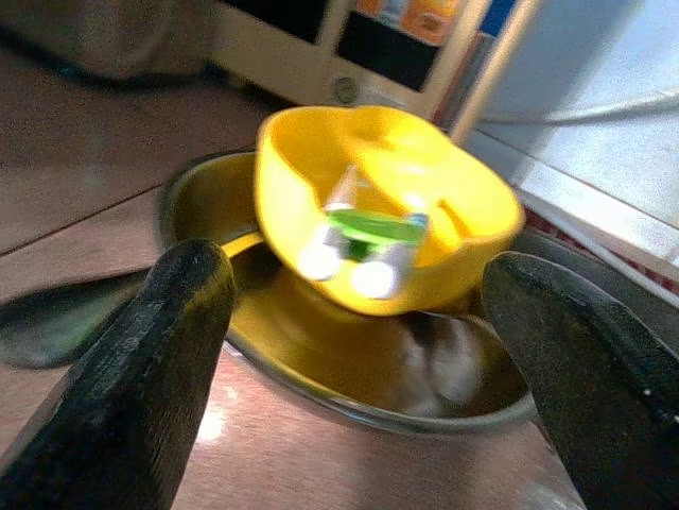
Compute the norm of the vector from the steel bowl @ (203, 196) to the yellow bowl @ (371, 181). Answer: Around 8.6 centimeters, point to point.
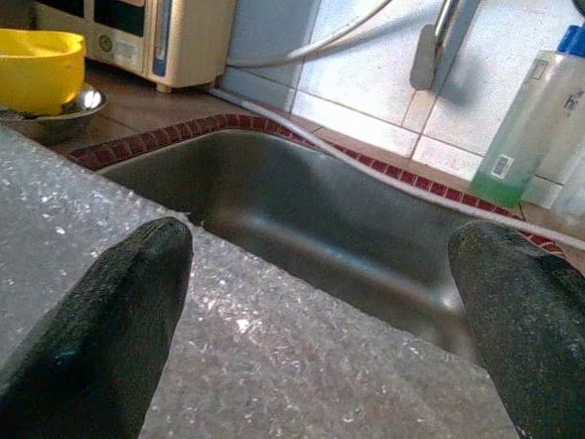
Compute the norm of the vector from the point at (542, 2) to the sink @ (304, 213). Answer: Around 36.0 centimeters, point to point.
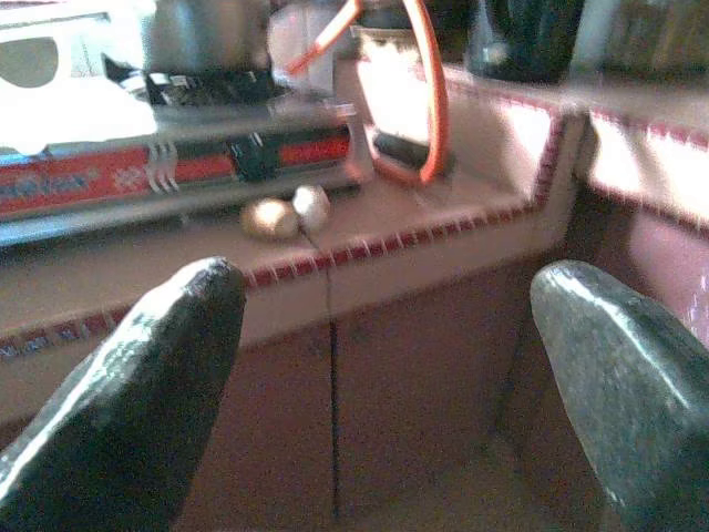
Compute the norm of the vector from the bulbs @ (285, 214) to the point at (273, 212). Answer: Around 1.1 centimeters, point to point.
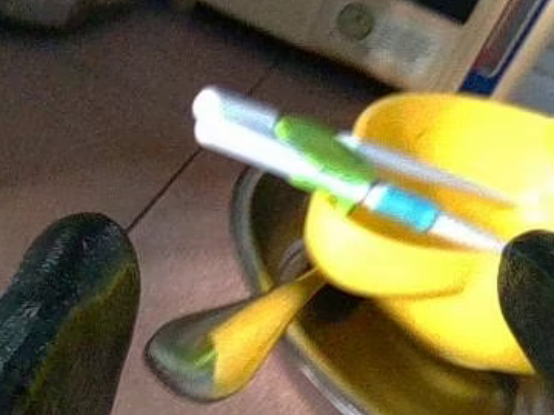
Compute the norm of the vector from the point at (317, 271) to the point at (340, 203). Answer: Around 2.3 centimeters, point to point.
